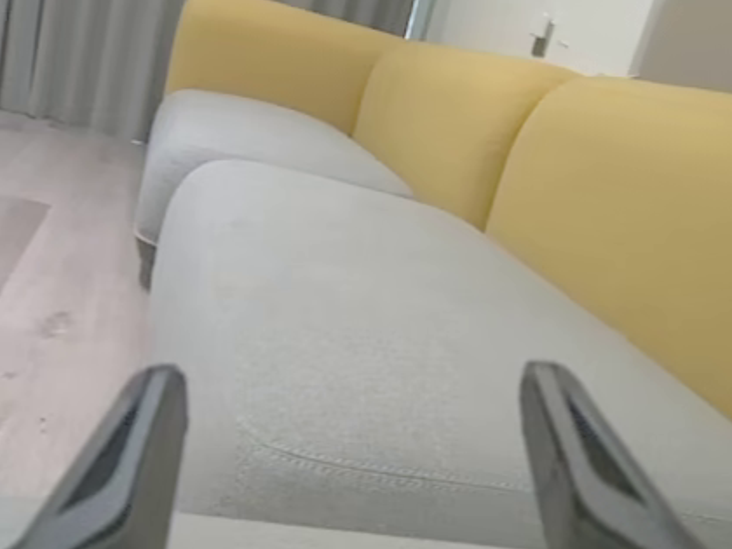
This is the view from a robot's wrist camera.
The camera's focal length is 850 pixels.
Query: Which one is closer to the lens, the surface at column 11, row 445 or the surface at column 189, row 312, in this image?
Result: The surface at column 189, row 312
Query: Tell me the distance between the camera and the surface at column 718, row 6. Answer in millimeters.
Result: 1681 millimeters
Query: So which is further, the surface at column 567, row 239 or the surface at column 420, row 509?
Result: The surface at column 567, row 239
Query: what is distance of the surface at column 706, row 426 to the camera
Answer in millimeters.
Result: 792 millimeters
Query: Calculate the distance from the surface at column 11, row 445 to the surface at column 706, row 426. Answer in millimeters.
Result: 830 millimeters
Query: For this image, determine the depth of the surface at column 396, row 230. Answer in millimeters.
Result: 1197 millimeters
